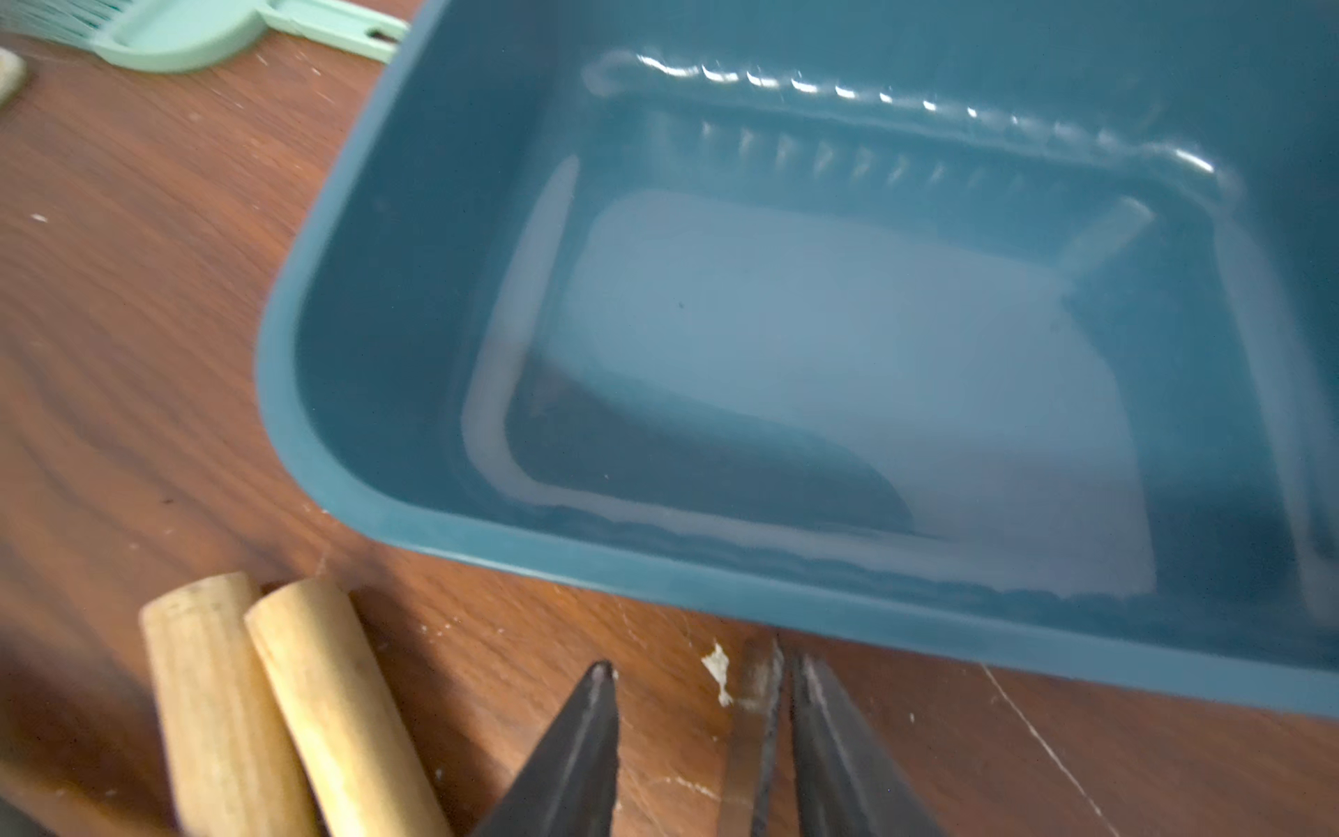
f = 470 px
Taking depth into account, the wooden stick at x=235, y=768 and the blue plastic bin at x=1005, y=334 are 28 cm apart.
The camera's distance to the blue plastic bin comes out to 19 cm.
